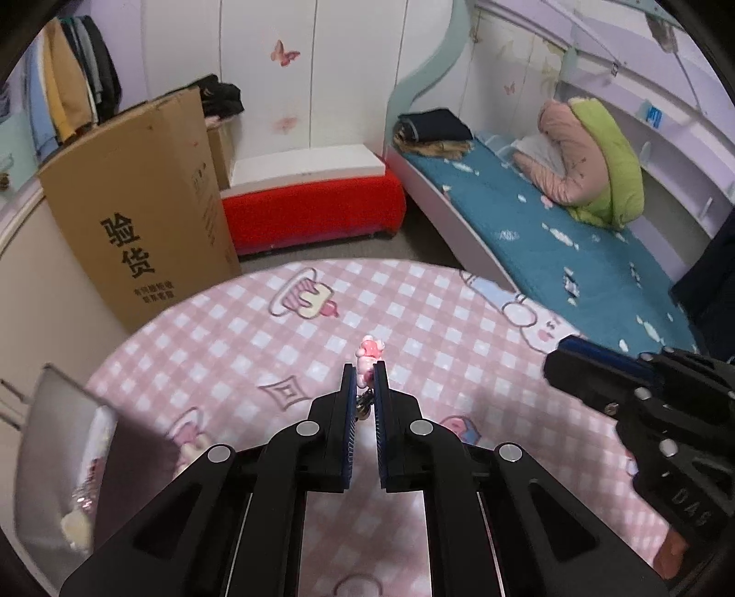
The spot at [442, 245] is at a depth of 1358 mm.
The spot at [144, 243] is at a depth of 584 mm.
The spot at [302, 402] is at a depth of 169 mm.
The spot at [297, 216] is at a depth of 1094 mm.
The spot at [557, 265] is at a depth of 728 mm.
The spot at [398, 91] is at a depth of 1064 mm.
